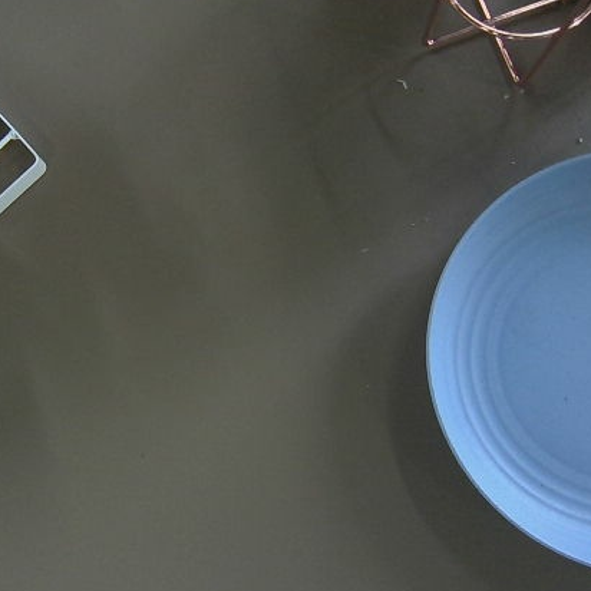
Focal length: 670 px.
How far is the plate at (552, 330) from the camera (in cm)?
35.7
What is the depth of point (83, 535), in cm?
39.2
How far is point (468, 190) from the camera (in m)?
0.393
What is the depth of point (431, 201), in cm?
39.4
